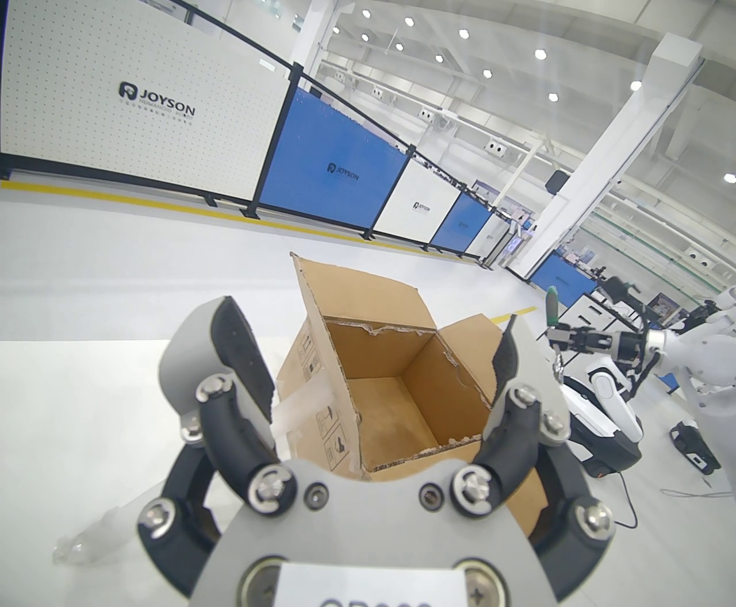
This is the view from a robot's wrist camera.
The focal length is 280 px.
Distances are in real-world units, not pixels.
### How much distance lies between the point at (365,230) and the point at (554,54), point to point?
7.30 m.

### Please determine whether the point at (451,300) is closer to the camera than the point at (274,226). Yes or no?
No.

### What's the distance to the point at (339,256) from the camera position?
2.61 m.

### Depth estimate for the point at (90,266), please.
1.17 m.

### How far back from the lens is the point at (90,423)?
0.31 m.

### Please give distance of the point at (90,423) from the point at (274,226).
2.34 m.

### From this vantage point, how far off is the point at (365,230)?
3.31 m.

